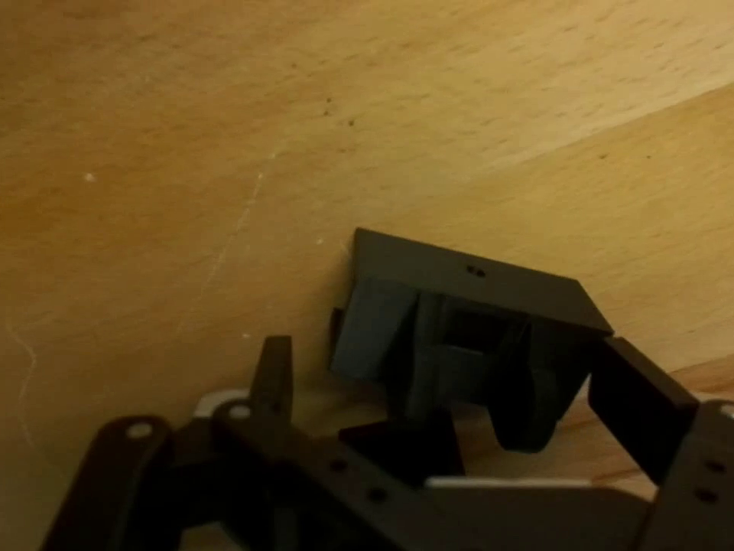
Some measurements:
How far off is the surface at (5,389) from whoever took this picture?
(1) 21.0 centimeters (2) 42.8 centimeters
Answer: 1
Which is the far one, the surface at (68,526) or the surface at (100,60)?
(1) the surface at (68,526) (2) the surface at (100,60)
Answer: 2
From where this photo was taken, how far away is the surface at (505,72)?
(1) 15.9 centimeters (2) 7.6 centimeters (3) 23.1 centimeters (4) 11.0 centimeters
Answer: 1
State how much farther from the camera the surface at (627,278) is than the surface at (701,413).
(1) 3.3 centimeters (2) 7.0 centimeters (3) 15.0 centimeters
Answer: 2
Report the point-to-point distance between the surface at (82,424) and the surface at (100,60).
(1) 14.1 centimeters (2) 31.1 centimeters
Answer: 1
Based on this photo, what's the distance between the surface at (505,72) and the surface at (5,389)?
(1) 37.2 centimeters (2) 116.1 centimeters (3) 21.1 centimeters (4) 65.8 centimeters
Answer: 3
At what distance from the camera does the surface at (82,424) appear?
(1) 21.8 centimeters (2) 46.0 centimeters
Answer: 1
